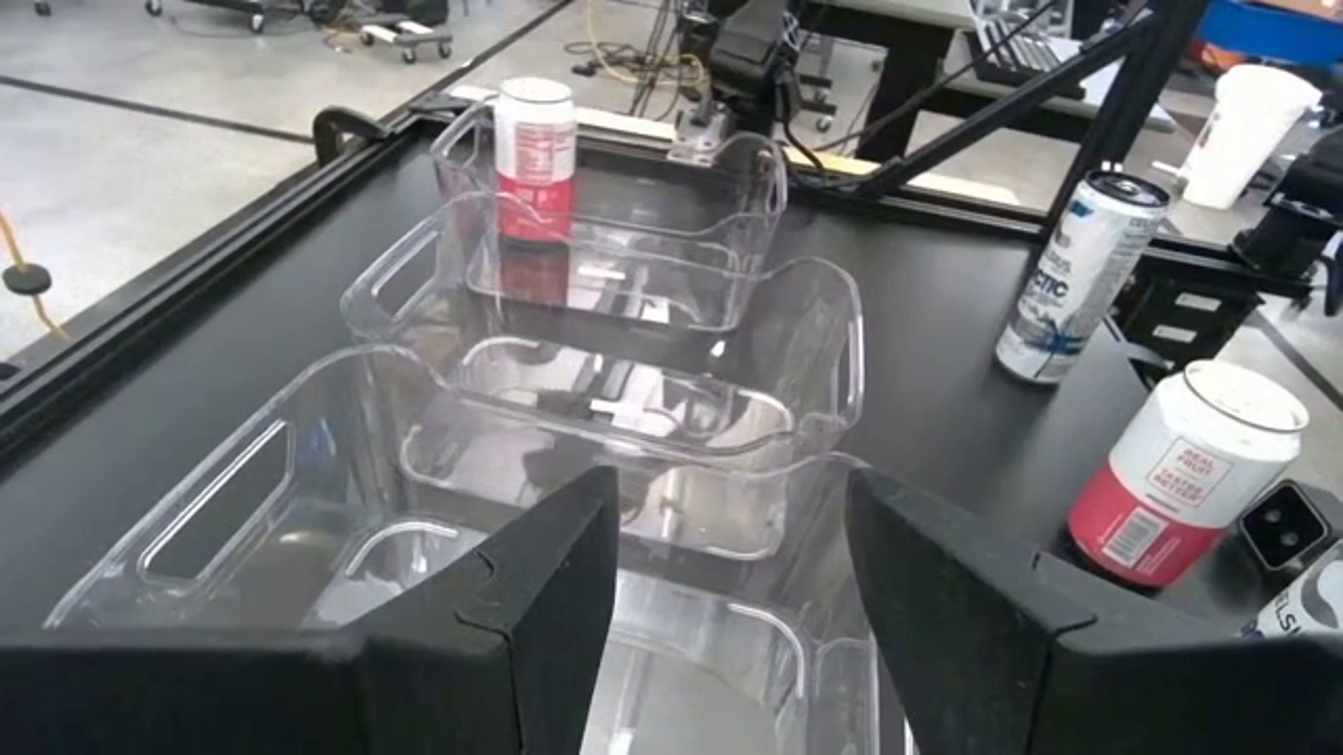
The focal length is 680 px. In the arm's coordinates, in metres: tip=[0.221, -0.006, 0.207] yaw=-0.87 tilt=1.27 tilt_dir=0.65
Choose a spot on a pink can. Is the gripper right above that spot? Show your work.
Pink can: pixel (1209, 443)
Going straight down, the gripper lands: below the image
Error right in the image ≈ 0.262 m
Error up in the image ≈ 0.165 m
Image right, in the arm's axes = (cos(yaw), sin(yaw)) = (cos(-0.87), sin(-0.87)) = (0.645, -0.764)
Image up, in the arm's axes = (-sin(yaw), cos(yaw)) = (0.764, 0.645)
Move = error right * image right + error up * image up = 0.262 * (0.645, -0.764) + 0.165 * (0.764, 0.645) = (0.295, -0.094) m
Target = tip + move = (0.221, -0.006) + (0.295, -0.094) = (0.516, -0.100) m
Distance to move = sqrt(0.295^2 + (-0.094)^2) = 0.310 m
Lined up (within 0.02 m)? 0.310 >= 0.02, so no
